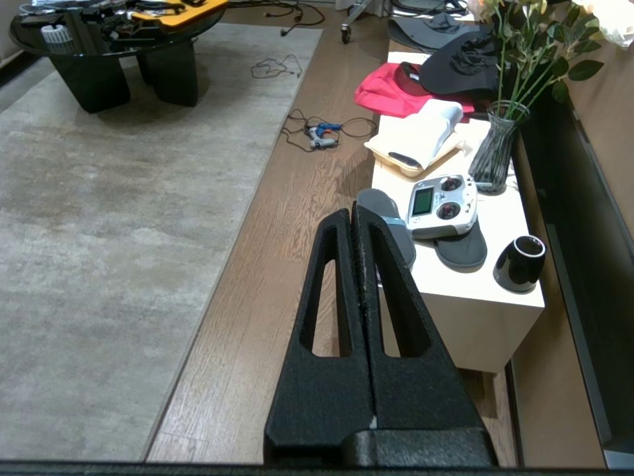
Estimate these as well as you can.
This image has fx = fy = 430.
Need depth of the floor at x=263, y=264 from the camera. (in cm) 144.9 cm
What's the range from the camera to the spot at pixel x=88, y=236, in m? 1.529 m
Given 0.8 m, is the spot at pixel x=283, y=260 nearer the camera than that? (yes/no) No
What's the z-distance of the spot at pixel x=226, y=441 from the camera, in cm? 106.3 cm
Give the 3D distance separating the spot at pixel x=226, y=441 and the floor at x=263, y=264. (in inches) 22.6 in
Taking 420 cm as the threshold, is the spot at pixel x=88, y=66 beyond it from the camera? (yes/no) No
